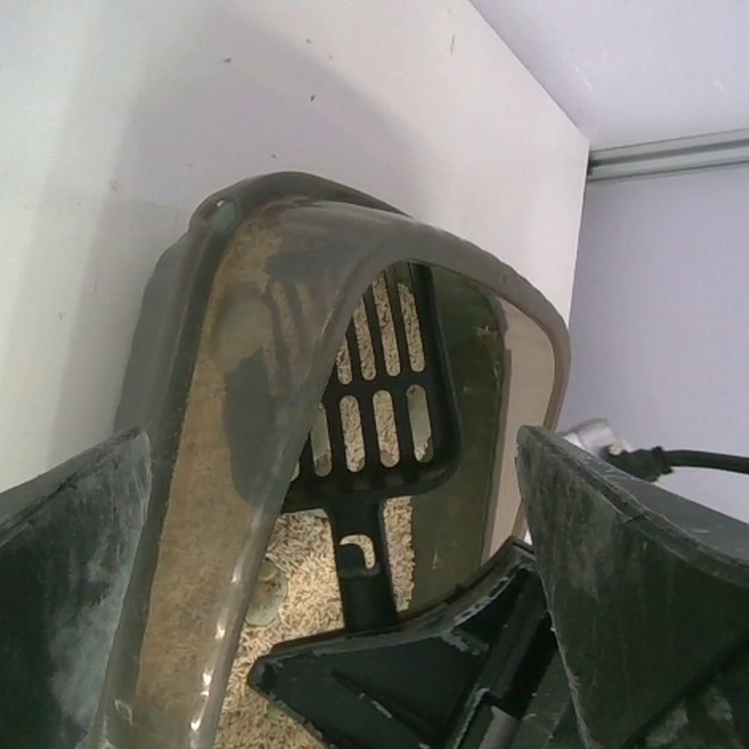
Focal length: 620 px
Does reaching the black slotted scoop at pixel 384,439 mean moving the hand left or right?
right

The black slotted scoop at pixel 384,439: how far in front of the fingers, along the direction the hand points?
around 0.068 meters

